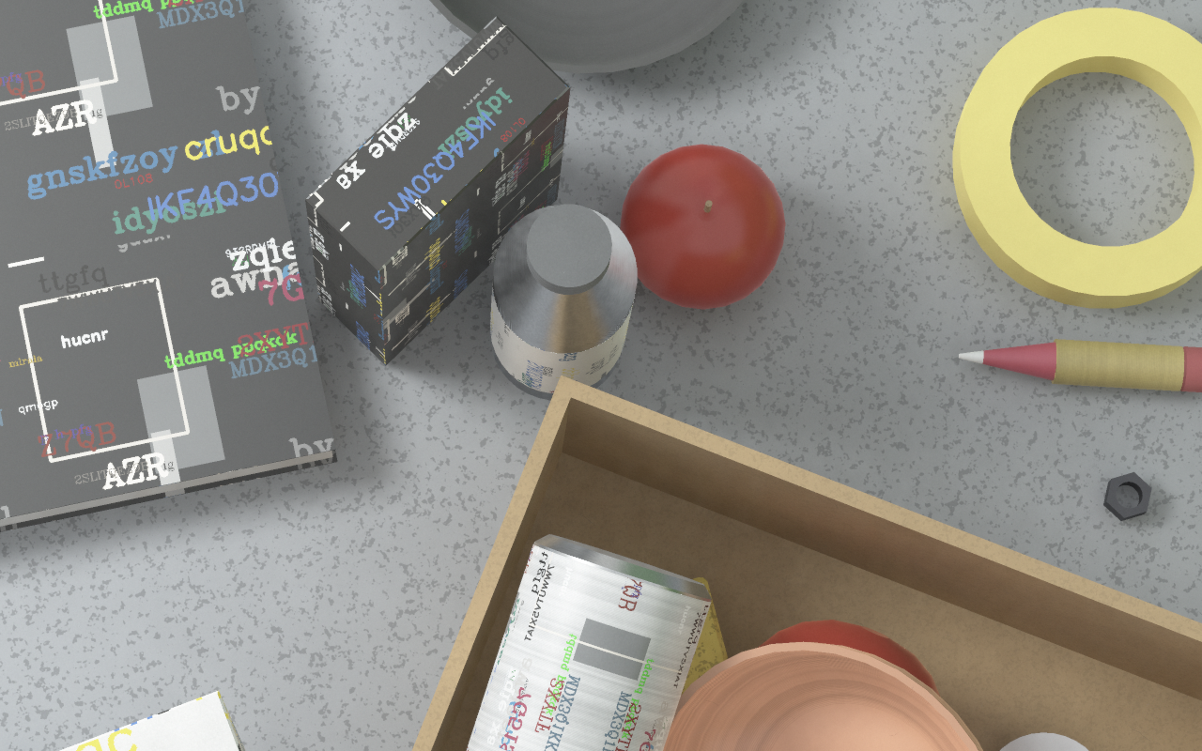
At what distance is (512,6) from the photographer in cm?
166.2

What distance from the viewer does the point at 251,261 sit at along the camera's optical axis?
1.62 metres

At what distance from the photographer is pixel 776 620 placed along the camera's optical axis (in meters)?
1.63

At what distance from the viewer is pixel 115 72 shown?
1631 mm

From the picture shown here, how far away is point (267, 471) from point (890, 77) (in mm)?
290

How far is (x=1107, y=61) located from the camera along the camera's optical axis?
5.444 ft

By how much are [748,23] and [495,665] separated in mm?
314

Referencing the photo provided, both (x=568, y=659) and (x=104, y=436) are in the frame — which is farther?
(x=104, y=436)

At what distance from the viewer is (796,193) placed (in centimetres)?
166.1

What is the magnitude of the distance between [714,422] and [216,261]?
202 millimetres

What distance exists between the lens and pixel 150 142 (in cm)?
162.6

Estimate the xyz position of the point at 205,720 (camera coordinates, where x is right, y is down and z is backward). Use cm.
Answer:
(-13.2, 11.5, -141.6)

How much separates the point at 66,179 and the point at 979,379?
361 mm

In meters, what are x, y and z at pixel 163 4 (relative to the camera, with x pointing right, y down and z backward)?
(-0.168, -0.143, -1.636)

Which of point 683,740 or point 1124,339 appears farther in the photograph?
point 1124,339

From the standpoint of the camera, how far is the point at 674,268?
1.60 m

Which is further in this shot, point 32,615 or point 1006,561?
point 32,615
